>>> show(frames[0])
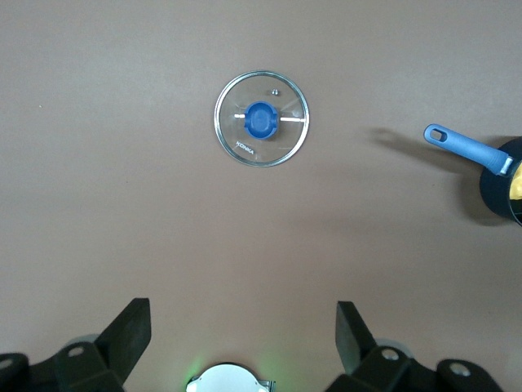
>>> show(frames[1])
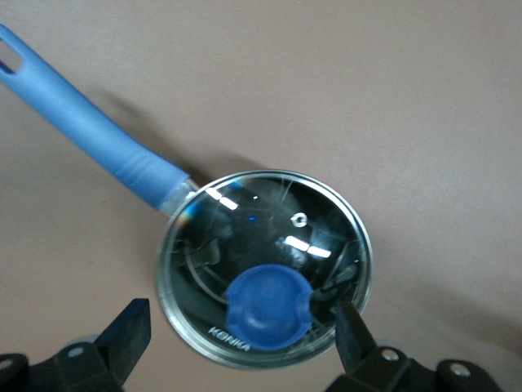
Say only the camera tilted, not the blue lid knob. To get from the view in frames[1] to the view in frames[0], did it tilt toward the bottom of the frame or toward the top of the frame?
Toward the bottom of the frame

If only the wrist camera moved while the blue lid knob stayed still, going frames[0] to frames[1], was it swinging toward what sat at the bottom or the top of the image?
The top

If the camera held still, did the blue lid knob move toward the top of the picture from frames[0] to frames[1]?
No

